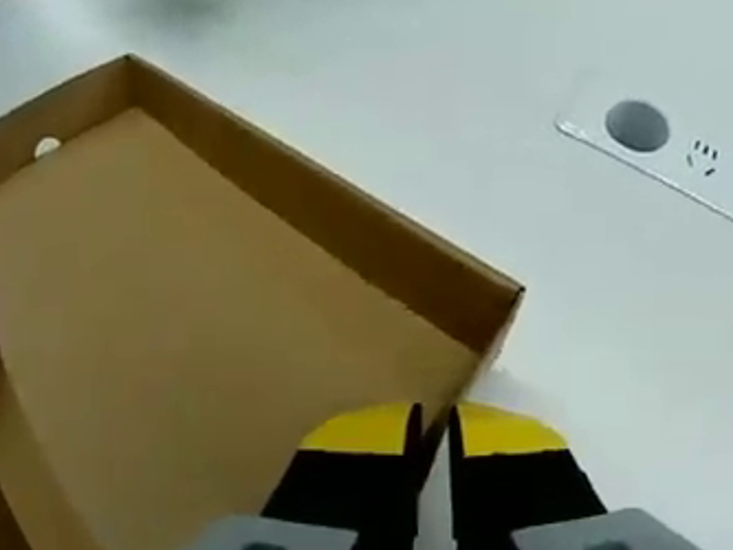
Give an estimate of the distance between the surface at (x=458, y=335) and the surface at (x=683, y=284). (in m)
Approximately 0.120 m
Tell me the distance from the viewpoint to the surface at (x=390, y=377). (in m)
Approximately 0.167 m
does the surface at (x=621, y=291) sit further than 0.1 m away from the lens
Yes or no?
Yes
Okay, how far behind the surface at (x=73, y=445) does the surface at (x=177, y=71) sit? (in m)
Approximately 0.219 m
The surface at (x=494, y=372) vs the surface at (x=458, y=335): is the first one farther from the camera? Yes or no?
Yes
